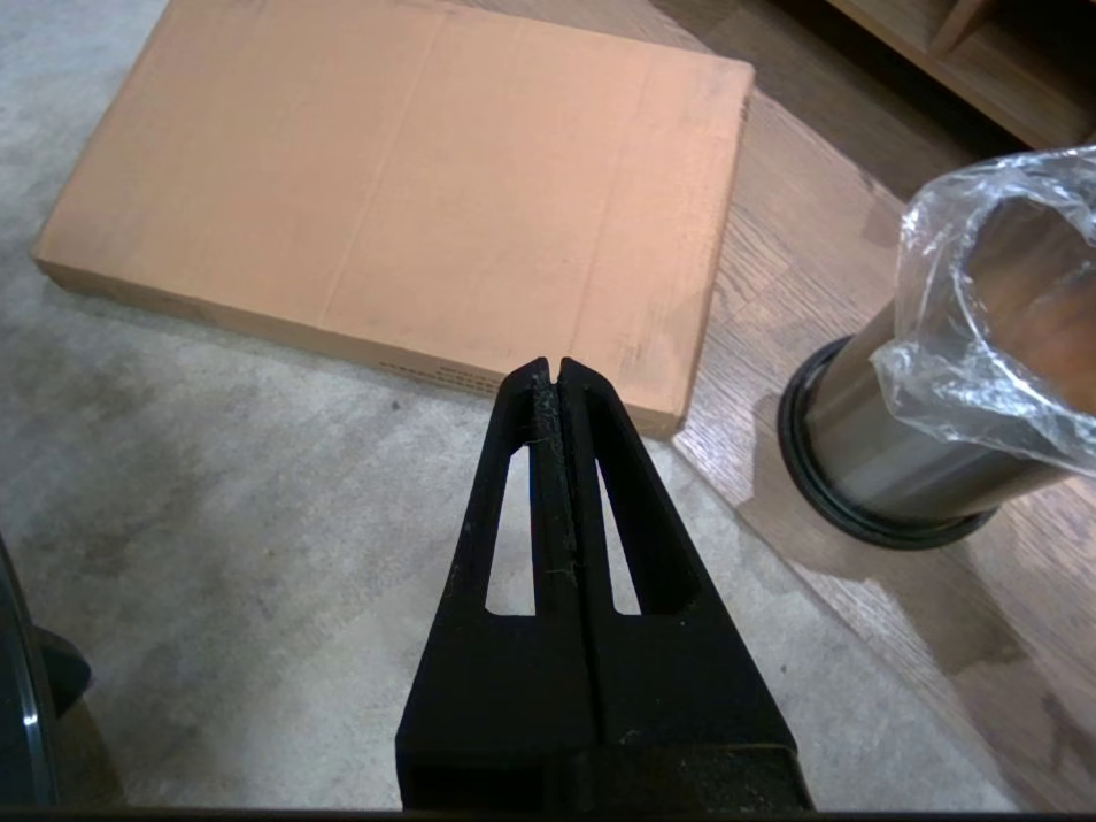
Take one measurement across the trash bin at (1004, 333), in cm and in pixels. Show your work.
True span ~ 24.7 cm
Opposite edges: (975, 165), (1032, 489)
Span in pixels = sqrt((1032 - 975)**2 + (489 - 165)**2) = 329 px
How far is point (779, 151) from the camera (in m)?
0.920
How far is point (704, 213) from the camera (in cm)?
79.9
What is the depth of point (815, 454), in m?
0.738
